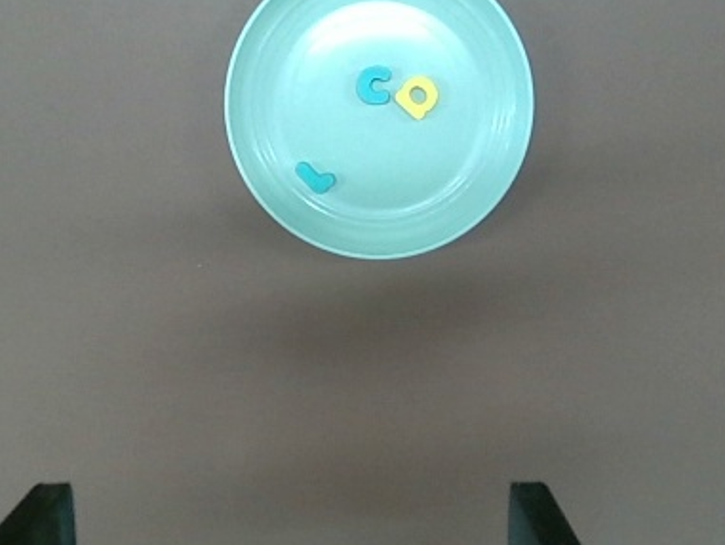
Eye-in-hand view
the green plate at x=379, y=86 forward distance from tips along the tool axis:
33.3 centimeters
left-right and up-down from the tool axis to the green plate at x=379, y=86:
Right: 3.5 centimeters, up: 12.1 centimeters
